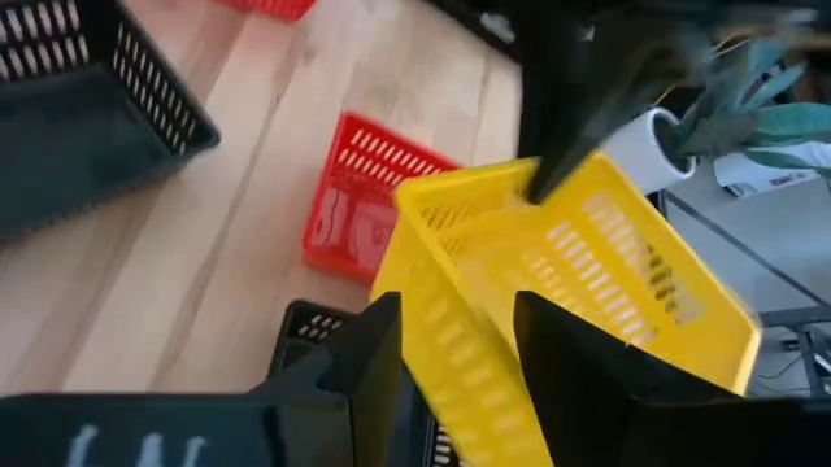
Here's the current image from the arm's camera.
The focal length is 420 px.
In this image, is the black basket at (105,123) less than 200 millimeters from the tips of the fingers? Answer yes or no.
No

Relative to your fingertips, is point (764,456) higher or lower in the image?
Lower

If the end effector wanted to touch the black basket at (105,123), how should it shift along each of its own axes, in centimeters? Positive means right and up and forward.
(-20.7, 3.0, 17.4)

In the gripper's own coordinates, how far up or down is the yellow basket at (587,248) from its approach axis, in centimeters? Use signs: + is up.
-2.4

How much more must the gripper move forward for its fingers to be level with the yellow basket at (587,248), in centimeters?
9.8

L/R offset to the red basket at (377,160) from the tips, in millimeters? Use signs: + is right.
-42

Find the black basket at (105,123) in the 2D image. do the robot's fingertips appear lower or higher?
Lower

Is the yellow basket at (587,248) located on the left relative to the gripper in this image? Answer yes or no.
No

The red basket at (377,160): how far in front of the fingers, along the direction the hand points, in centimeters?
23.5

